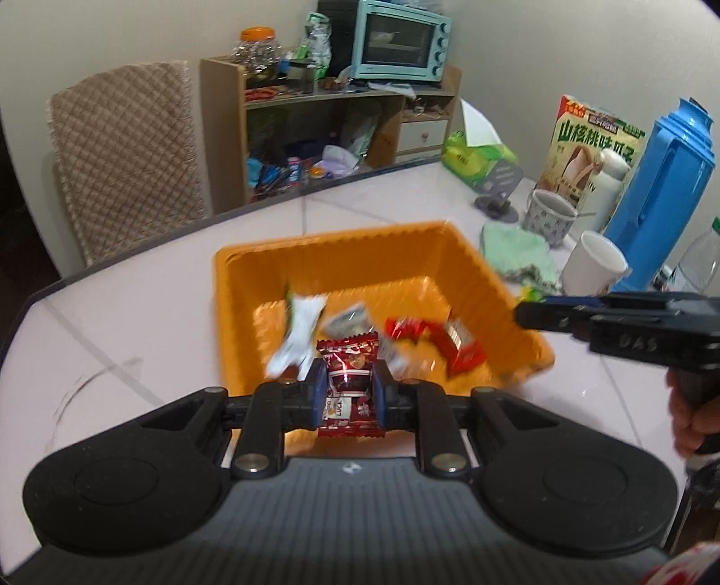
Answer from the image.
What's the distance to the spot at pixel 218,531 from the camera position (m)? 0.040 m.
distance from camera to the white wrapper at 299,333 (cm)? The white wrapper at 299,333 sits about 30.9 cm away.
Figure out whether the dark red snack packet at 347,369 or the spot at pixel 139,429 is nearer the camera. The spot at pixel 139,429, by the look of it.
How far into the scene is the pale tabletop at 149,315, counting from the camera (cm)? It's roughly 33.0 cm from the lens.
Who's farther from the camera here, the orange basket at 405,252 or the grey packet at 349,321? The orange basket is further.
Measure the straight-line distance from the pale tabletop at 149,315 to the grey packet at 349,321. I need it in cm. Close to 22.8 cm.
